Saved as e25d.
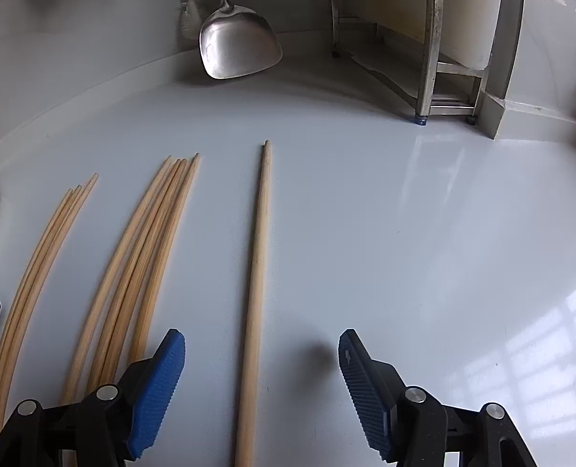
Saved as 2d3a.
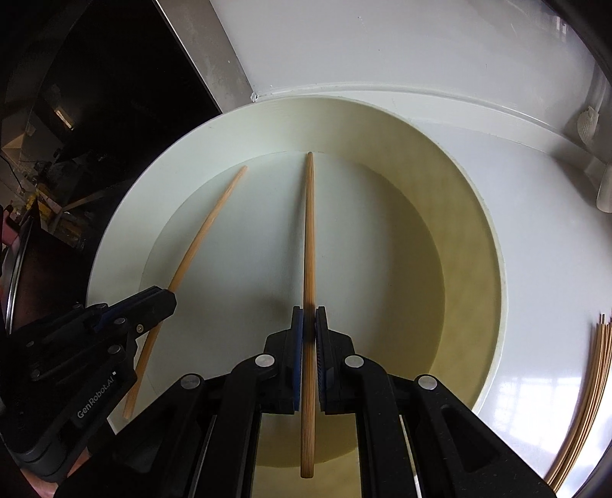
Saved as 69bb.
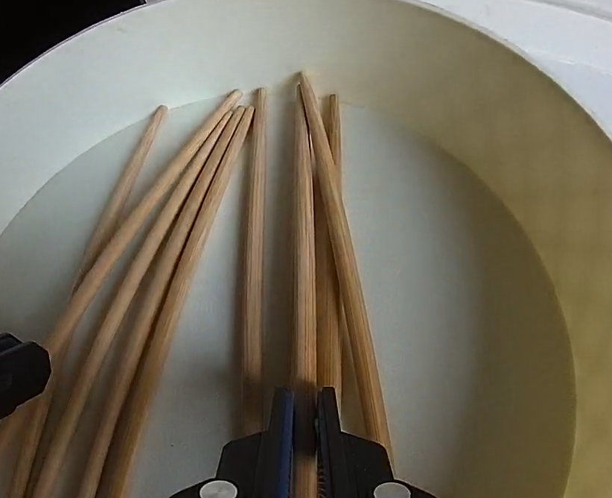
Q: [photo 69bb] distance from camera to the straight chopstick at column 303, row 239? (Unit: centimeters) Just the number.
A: 15.7
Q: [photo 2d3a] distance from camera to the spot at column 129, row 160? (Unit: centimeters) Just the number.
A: 26.4
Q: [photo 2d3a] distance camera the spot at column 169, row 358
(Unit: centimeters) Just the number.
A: 15.3
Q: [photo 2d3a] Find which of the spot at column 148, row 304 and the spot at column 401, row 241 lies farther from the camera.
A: spot at column 401, row 241
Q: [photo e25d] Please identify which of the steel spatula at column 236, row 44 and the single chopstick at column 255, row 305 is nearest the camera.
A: single chopstick
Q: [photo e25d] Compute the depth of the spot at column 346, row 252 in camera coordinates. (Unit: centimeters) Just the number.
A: 15.6
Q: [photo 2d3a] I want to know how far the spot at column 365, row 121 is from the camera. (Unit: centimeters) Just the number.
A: 14.3
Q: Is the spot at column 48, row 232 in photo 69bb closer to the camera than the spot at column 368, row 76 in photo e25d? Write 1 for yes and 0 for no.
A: 1
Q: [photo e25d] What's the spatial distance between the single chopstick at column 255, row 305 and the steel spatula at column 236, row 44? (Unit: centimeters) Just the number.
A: 30.2
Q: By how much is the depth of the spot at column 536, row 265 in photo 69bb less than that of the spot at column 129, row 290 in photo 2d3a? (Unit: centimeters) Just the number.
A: 2.9
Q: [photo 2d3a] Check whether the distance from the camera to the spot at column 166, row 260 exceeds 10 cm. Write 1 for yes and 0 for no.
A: 1
